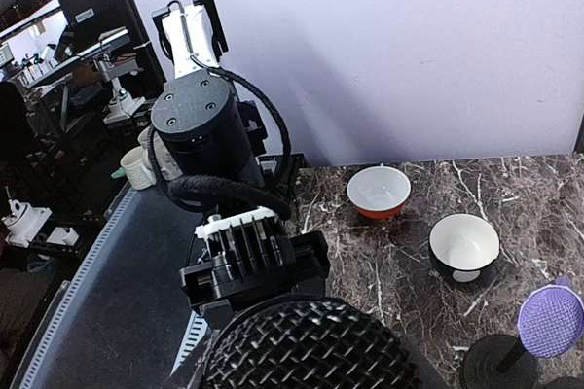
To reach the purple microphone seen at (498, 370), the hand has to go right.
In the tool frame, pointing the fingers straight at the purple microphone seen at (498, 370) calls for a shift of 0.258 meters right and 0.282 meters down.
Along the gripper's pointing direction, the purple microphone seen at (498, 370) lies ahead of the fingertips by 0.138 meters.
